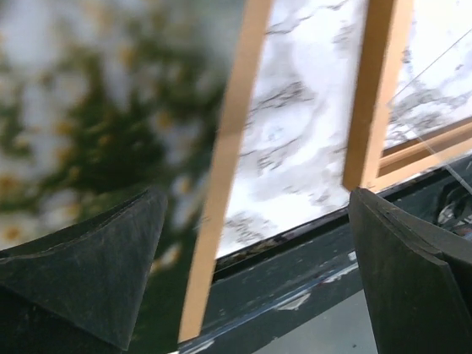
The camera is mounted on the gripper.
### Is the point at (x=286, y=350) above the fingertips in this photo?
no

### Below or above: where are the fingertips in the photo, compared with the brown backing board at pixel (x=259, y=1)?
below

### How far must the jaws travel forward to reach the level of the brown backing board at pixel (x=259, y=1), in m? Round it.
0.07m

